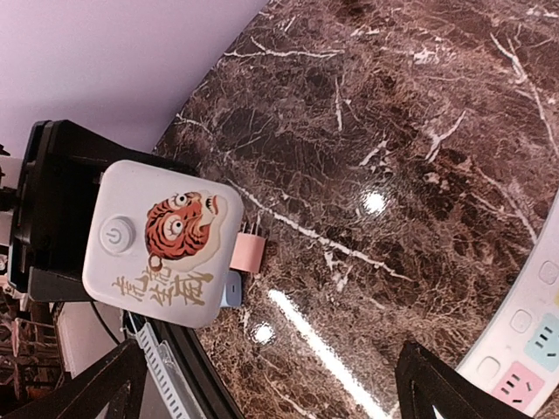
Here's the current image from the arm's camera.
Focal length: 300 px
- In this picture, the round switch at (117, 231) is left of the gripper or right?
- left
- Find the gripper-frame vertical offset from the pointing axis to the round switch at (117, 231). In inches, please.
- 1.5 in up
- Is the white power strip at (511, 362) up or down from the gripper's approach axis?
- down
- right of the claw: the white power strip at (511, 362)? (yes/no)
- yes
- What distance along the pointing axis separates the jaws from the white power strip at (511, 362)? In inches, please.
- approximately 1.0 in
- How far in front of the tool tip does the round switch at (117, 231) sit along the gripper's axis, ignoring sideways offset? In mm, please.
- approximately 23 mm
